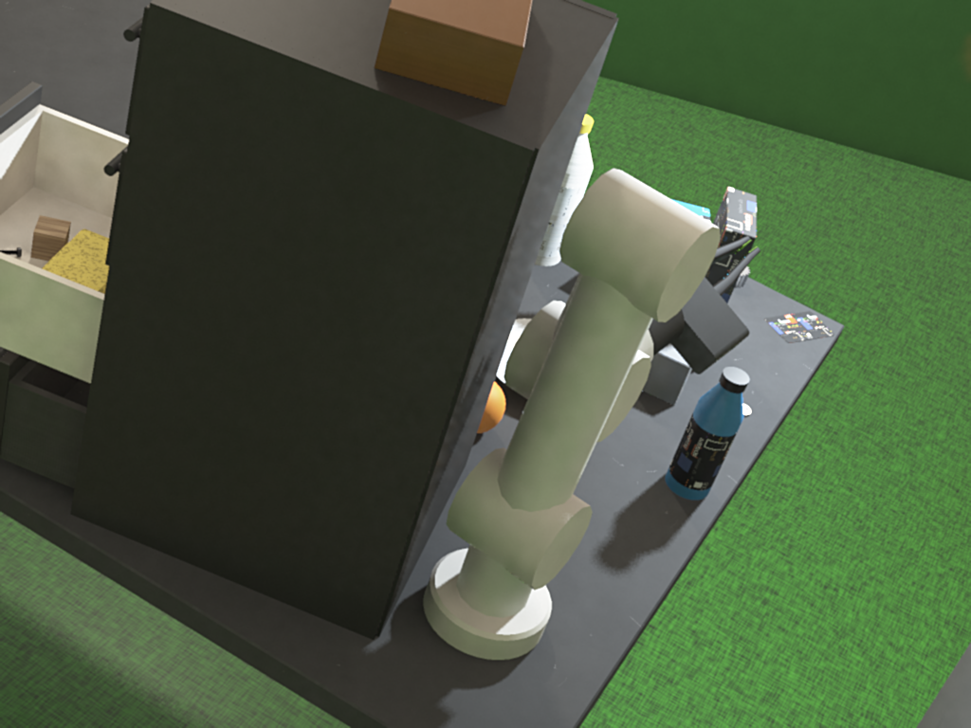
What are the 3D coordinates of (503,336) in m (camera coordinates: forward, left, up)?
(1.576, -0.017, 0.027)

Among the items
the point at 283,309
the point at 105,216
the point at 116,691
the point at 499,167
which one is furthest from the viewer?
the point at 116,691

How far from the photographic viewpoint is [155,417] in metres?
1.461

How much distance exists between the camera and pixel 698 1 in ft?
15.214

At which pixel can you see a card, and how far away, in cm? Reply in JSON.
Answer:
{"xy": [799, 327], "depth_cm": 217.6}

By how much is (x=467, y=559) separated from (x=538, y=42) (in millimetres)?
491

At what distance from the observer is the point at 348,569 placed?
4.897 ft

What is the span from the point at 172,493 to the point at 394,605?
240mm

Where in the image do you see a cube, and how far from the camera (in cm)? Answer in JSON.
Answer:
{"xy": [49, 237], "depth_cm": 159.5}

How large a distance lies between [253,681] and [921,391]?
1.936m

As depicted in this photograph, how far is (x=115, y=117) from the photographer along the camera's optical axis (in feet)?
7.020

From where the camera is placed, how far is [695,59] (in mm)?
4741

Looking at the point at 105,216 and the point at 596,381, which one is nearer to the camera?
the point at 596,381

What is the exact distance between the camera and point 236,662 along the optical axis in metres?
2.680

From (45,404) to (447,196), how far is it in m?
0.489

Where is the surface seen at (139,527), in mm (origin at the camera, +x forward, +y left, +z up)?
(1539, 326, -154)

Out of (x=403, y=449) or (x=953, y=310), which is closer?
(x=403, y=449)

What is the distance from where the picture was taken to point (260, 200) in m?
1.309

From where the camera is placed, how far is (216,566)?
1538mm
